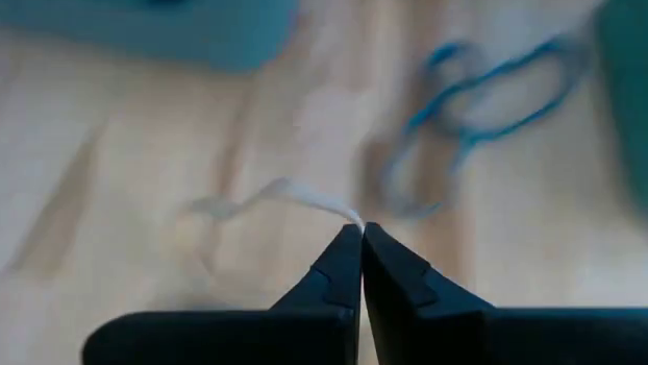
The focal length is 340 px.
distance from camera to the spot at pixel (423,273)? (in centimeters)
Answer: It's about 7.1 cm away.
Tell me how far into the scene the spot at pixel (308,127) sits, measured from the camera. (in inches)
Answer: It's 10.5 in away.
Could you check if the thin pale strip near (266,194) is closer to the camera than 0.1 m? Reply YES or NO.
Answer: NO
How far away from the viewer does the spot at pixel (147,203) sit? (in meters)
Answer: Somewhere near 0.237 m.
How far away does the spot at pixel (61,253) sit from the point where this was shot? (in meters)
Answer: 0.222 m.
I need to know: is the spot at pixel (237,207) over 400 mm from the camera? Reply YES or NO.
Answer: NO
